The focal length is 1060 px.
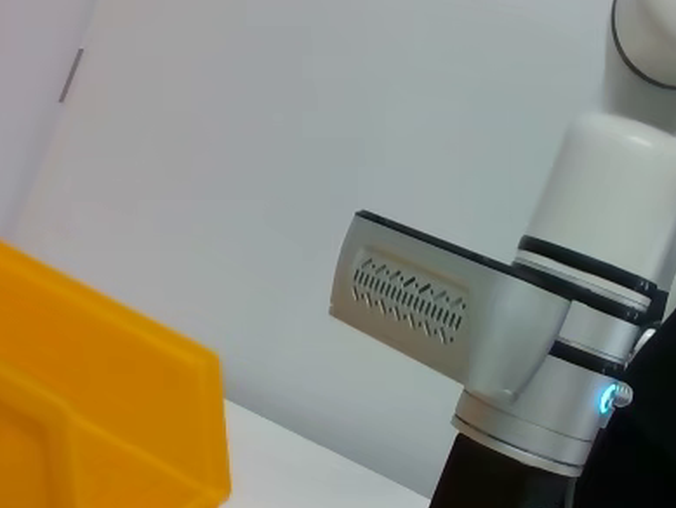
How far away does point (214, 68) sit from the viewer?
83.9cm

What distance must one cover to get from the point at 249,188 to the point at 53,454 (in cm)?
47.3

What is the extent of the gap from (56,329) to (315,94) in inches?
14.22

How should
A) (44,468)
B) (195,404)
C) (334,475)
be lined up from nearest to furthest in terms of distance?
1. (44,468)
2. (195,404)
3. (334,475)

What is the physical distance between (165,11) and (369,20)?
0.156 m

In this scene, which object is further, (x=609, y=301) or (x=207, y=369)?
(x=207, y=369)

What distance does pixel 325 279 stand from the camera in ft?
2.797

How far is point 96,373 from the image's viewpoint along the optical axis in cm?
53.0

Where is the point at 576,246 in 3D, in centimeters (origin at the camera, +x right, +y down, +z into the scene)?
(9.4, -0.3, 41.6)

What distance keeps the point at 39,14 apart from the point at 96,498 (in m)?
0.378

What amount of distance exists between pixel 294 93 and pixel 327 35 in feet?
0.166

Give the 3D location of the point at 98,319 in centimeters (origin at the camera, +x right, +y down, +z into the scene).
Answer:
(-11.8, 3.2, 52.9)

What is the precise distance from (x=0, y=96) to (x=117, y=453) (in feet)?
1.109

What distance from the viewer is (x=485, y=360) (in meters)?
0.403

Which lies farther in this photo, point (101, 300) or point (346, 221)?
point (346, 221)

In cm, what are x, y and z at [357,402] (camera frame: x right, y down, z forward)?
(1.5, 12.2, 86.5)

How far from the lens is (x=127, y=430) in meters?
0.527

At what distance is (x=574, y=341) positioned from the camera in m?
0.408

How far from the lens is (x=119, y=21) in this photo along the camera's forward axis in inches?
33.06

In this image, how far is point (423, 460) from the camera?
0.868 metres

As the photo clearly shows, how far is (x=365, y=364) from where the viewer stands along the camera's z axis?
0.860 m

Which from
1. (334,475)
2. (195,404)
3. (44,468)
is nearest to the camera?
(44,468)
